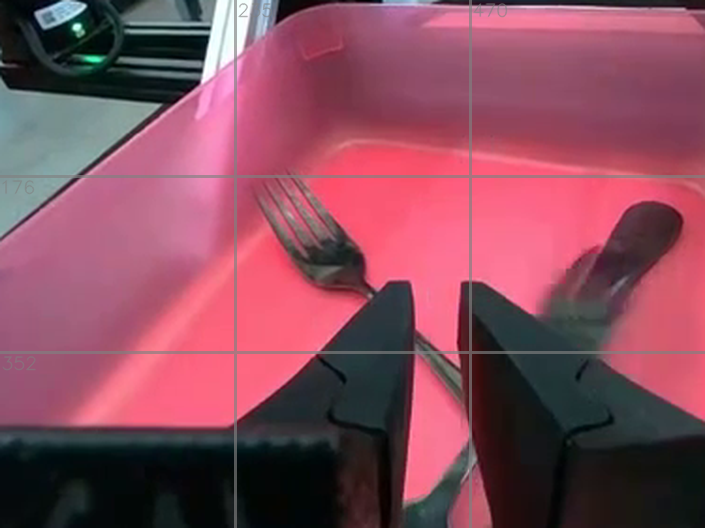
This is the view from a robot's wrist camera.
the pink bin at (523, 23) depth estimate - 22.8 centimeters
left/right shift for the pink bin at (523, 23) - 4.7 centimeters right
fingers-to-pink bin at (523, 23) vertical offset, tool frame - 3.9 centimeters up
